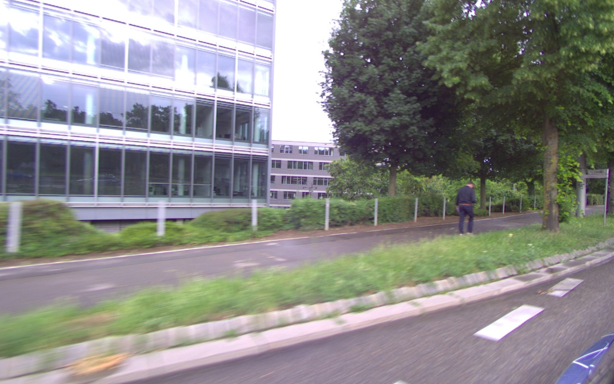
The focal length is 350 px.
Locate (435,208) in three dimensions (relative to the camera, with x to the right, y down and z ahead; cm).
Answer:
(599, 76, 1644)

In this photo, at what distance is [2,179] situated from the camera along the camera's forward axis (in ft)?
61.7

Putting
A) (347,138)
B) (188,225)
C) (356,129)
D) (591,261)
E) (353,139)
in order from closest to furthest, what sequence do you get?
(591,261) < (188,225) < (356,129) < (347,138) < (353,139)

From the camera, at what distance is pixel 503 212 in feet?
69.1

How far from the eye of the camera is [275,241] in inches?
342

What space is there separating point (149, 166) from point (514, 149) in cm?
2555

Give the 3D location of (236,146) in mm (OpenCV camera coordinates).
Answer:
(-5174, -3220, 25678)

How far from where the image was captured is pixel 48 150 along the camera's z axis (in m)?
19.8

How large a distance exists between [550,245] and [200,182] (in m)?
20.9

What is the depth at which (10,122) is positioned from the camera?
19.0 meters

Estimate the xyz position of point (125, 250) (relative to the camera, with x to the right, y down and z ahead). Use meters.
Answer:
(-3.73, 1.17, 7.16)

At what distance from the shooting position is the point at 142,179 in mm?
22449

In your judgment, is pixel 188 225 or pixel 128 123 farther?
pixel 128 123

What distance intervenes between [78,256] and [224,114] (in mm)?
23574

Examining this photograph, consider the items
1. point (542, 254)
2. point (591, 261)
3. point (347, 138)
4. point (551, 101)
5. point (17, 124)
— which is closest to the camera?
point (542, 254)

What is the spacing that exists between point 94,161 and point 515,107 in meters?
22.1

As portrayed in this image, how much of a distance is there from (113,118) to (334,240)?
78.5 ft

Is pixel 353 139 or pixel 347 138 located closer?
pixel 347 138

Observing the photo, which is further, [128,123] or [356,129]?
[128,123]

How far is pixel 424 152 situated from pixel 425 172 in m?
2.83

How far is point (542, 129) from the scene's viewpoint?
45.6ft

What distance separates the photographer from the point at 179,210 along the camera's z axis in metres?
23.7

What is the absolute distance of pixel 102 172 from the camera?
21231 millimetres
